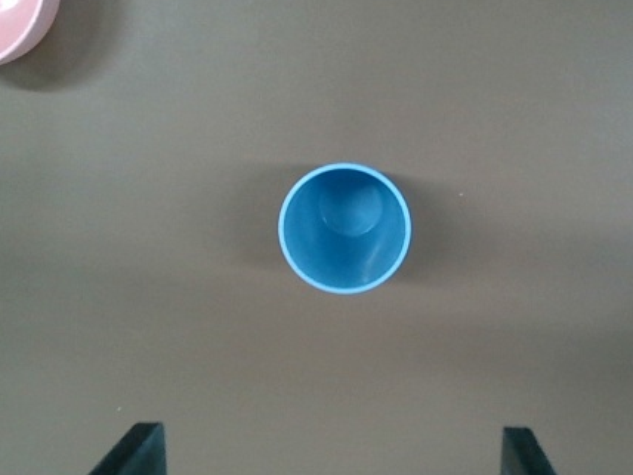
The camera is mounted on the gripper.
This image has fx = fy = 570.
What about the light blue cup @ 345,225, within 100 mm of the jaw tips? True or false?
False
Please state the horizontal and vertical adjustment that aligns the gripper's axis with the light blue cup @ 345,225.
11 mm to the left, 31 mm up
